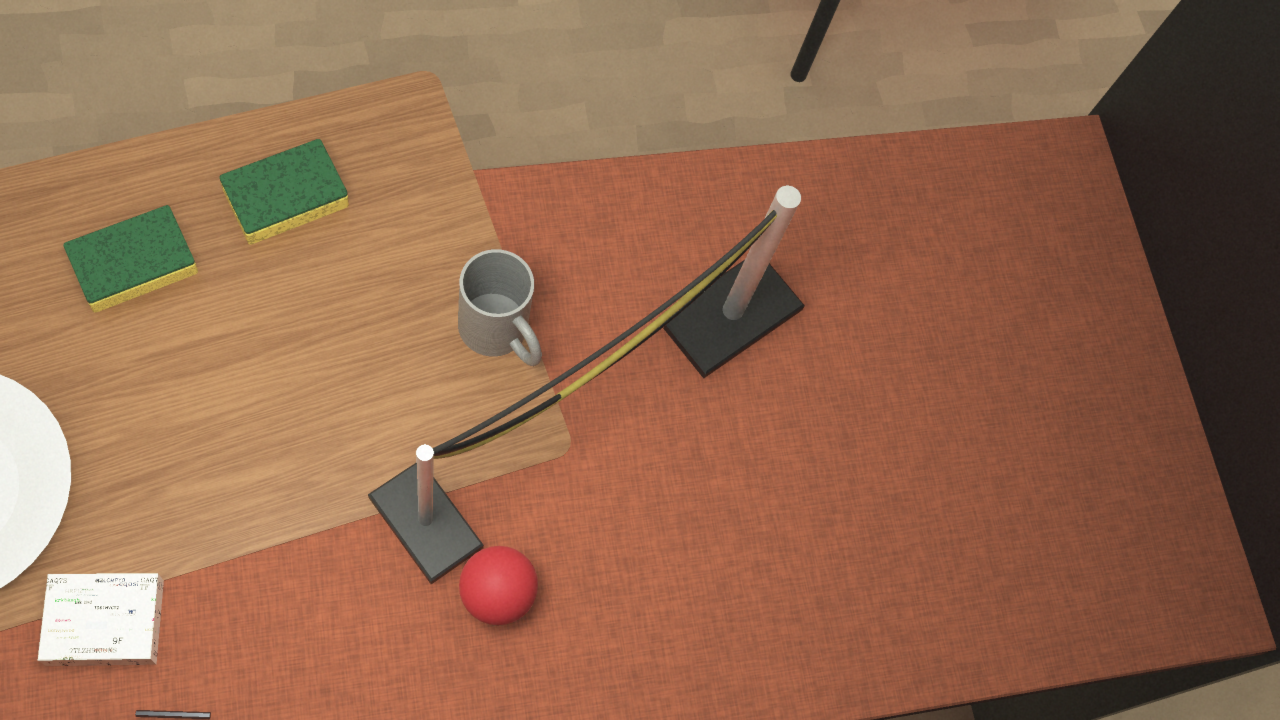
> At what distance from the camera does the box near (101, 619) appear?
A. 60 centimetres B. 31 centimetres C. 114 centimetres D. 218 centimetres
C.
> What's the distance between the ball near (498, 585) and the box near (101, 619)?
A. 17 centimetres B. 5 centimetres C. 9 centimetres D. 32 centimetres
D.
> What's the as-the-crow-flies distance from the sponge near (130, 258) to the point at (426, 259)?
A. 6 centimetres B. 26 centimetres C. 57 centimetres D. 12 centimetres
B.
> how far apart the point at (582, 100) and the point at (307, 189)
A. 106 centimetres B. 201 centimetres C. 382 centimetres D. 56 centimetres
A.
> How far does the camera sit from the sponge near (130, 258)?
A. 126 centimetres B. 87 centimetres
A.
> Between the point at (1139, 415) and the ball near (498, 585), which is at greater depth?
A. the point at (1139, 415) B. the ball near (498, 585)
A.
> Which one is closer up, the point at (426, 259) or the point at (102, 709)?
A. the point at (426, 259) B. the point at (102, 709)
B.
